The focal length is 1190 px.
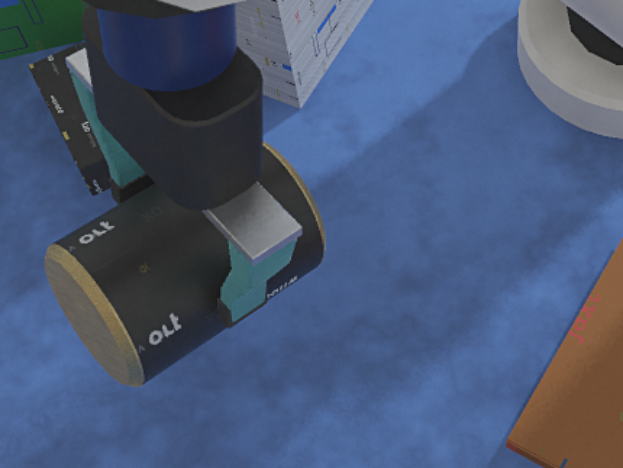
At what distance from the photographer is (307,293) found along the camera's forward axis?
0.665m

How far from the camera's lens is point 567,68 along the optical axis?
2.228 ft

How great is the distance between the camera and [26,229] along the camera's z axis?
0.710m

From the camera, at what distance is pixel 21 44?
0.772 metres

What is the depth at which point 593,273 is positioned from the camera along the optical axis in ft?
2.128

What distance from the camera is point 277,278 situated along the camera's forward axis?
54.3 cm

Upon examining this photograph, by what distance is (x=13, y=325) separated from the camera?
2.225ft

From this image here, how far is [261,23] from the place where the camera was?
2.208 feet

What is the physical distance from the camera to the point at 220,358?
2.136 feet
